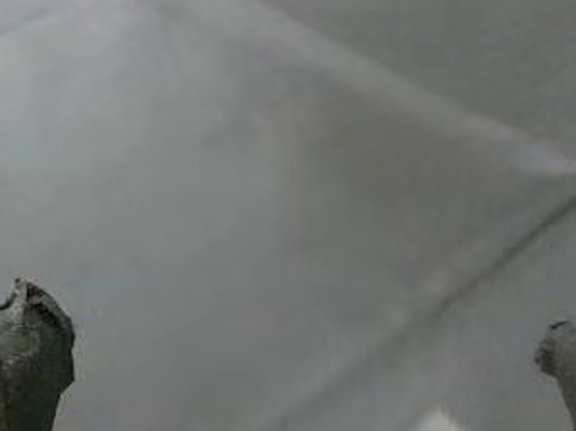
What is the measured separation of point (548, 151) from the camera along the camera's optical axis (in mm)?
255

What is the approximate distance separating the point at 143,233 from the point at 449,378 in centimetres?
10.7

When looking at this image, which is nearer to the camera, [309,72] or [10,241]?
[10,241]

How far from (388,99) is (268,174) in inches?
2.16

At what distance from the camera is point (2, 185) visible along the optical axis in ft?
0.895

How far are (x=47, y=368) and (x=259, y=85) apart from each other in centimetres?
21.8

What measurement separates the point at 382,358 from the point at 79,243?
106 millimetres

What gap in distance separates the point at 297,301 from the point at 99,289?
61 millimetres

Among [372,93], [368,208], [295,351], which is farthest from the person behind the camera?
[372,93]

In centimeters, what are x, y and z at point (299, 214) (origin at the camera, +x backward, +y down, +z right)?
(-24.8, 0.0, 0.3)

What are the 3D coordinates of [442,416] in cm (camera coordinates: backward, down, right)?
(-19.3, 5.0, 3.8)

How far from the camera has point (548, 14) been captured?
1.011 ft

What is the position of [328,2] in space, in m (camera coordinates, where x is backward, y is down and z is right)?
(-0.332, -0.089, 0.017)

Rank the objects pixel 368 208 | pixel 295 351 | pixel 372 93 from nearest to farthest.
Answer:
pixel 295 351, pixel 368 208, pixel 372 93

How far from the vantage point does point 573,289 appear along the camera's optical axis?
0.710ft

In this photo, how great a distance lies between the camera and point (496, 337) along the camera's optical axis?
8.17 inches

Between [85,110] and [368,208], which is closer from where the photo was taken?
[368,208]

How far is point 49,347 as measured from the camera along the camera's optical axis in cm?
9.2

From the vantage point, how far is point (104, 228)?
0.254 meters

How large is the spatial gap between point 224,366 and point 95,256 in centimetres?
6.2

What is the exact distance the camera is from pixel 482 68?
0.289 metres

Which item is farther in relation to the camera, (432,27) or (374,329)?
(432,27)

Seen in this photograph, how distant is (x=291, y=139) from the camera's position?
0.273 m
